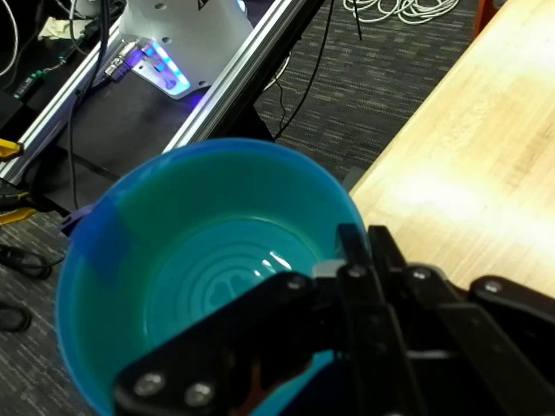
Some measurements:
Of the two, the point at (26, 64) and the blue-green bowl seen at (214, 248), which is closest to the camera? Answer in JSON. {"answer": "blue-green bowl seen at (214, 248)"}
From this vantage point, how far off is the point at (94, 126) (metres)? Answer in JSON. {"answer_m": 0.627}
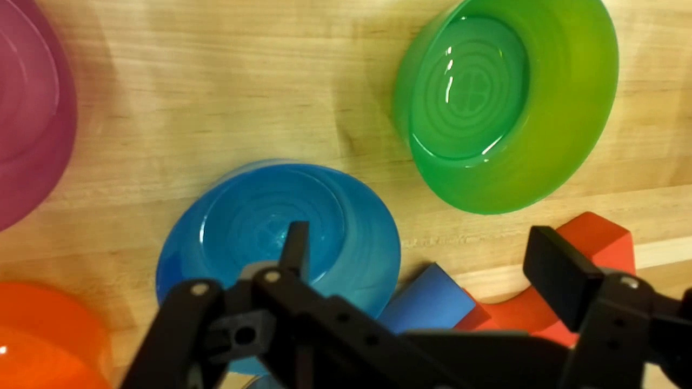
Of the two, the point at (217, 60) and the blue bowl seen at (259, 205), which is closest to the camera? Answer in JSON. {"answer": "point at (217, 60)"}
From this vantage point, how far off is the point at (238, 20) (metres)? Answer in JSON. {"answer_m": 0.189}
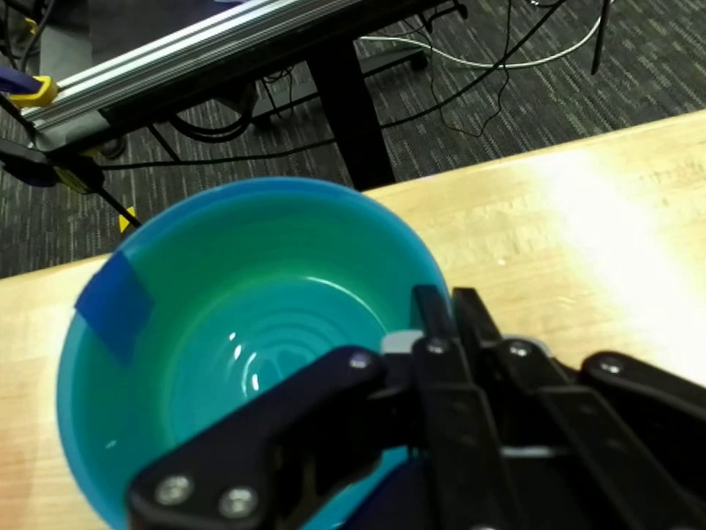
Of the two, the point at (48, 290) and the point at (470, 217), which is closest to the camera? Answer in JSON. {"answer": "point at (470, 217)"}
From this vantage point, how far off is the round green-and-blue plastic bowl seen at (233, 294) (metres)? Answer in JSON. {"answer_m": 0.209}
